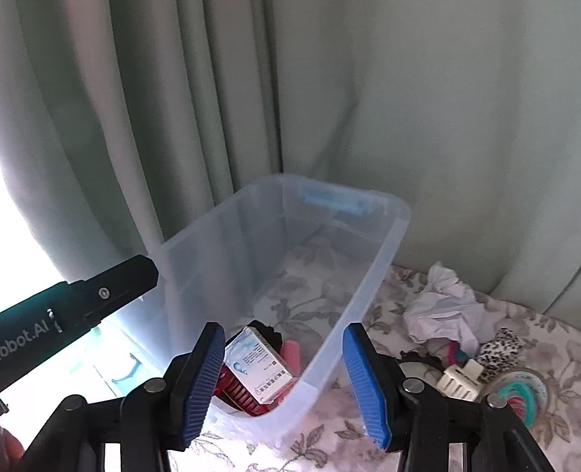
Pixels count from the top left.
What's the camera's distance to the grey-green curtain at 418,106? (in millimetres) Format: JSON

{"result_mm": 292}

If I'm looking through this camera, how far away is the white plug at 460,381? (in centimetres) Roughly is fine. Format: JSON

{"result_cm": 26}

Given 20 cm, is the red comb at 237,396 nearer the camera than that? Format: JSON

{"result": false}

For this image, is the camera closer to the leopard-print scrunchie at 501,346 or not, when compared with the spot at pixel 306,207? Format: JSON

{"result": true}

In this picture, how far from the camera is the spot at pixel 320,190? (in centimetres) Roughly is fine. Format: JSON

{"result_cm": 38}

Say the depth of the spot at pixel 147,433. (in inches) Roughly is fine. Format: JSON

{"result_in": 2}

